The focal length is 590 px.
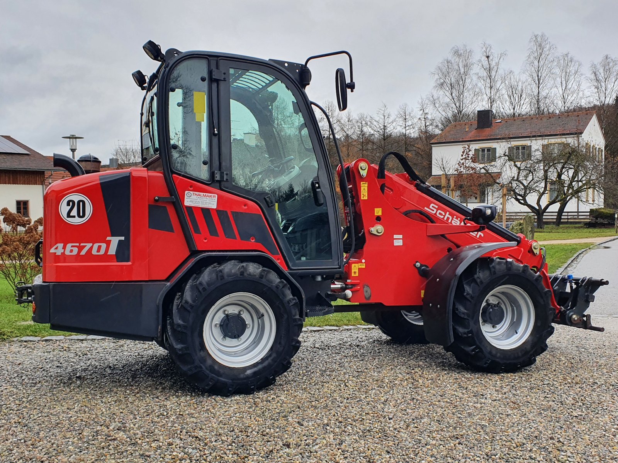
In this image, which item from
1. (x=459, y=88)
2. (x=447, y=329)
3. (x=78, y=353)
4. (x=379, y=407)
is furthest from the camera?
(x=459, y=88)

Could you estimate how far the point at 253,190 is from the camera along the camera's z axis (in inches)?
180

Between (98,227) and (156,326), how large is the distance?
832 mm

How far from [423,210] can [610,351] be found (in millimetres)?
2485

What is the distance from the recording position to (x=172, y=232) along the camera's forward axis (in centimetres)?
432

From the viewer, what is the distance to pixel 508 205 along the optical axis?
43.6 meters

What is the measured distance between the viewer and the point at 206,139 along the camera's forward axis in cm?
442

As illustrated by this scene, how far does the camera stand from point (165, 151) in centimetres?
430

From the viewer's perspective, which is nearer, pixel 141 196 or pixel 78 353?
pixel 141 196

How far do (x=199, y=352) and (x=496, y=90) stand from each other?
5818cm

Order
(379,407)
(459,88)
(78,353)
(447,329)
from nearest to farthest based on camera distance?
(379,407), (447,329), (78,353), (459,88)

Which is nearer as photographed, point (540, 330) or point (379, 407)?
point (379, 407)

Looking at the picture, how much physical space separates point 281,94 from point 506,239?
2692 millimetres

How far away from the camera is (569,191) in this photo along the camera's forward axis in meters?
34.4

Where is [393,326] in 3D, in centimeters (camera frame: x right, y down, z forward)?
(91, 102, 630)

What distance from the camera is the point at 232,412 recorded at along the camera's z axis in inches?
159

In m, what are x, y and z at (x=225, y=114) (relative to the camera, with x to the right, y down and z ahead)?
(-0.64, -0.89, 4.47)

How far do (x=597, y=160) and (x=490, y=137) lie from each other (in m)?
11.8

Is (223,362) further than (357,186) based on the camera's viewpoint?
No

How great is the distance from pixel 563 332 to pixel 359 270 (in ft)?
10.9

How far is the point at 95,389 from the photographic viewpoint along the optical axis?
466 cm

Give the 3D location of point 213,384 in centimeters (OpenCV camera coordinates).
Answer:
(-70, 113, 430)

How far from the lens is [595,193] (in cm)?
4438
